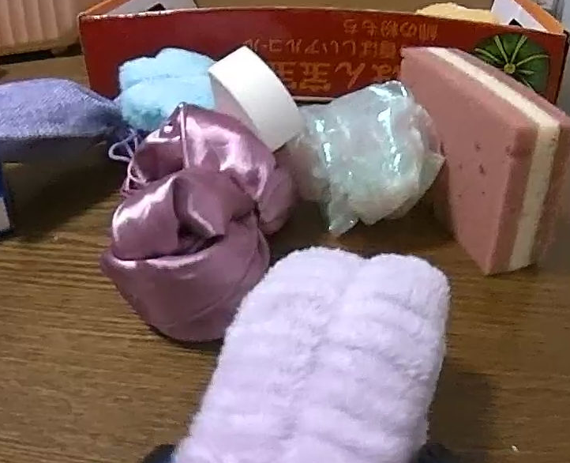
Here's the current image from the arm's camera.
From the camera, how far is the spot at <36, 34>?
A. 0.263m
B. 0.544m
B
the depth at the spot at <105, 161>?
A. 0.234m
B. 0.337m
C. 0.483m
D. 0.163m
B
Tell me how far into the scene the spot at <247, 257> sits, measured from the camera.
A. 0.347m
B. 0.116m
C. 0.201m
C
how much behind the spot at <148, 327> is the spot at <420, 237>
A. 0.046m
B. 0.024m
A
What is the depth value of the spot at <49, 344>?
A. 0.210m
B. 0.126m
A
